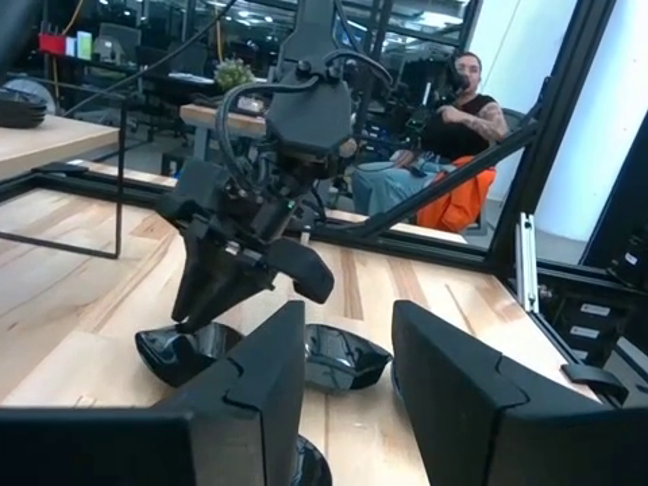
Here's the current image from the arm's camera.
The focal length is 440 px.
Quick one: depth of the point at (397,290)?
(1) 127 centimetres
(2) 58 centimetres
2
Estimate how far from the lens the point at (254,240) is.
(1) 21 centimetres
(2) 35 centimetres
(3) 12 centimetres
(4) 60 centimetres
2
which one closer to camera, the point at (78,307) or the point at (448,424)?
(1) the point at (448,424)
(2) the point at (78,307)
1
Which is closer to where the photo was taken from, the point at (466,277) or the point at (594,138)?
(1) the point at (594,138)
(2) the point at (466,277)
2
